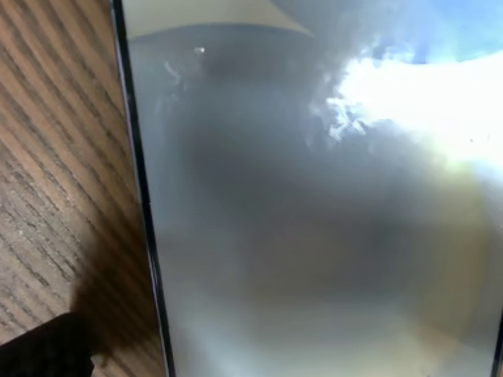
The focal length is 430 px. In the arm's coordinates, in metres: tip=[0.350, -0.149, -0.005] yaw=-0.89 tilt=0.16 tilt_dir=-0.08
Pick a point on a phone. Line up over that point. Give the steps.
Phone: at (341, 73)
Going straight down, the gripper lands at: (286, 332)
Offset right in the image ≈ 0.010 m
Offset up in the image ≈ 0.056 m
Image right, in the arm's axes = (cos(yaw), sin(yaw)) = (cos(-0.89), sin(-0.89)) = (0.629, -0.777)
Image up, in the arm's axes = (-sin(yaw), cos(yaw)) = (0.777, 0.629)
Move = offset right × image right + offset up × image up = 0.010 × (0.629, -0.777) + 0.056 × (0.777, 0.629) = (0.050, 0.027) m
Goal = tip + move = (0.350, -0.149) + (0.050, 0.027) = (0.400, -0.122) m
Length of the move = √(0.050² + 0.027²) = 0.057 m
Lined up already (within 0.02 m)? 0.057 ≥ 0.02, so no
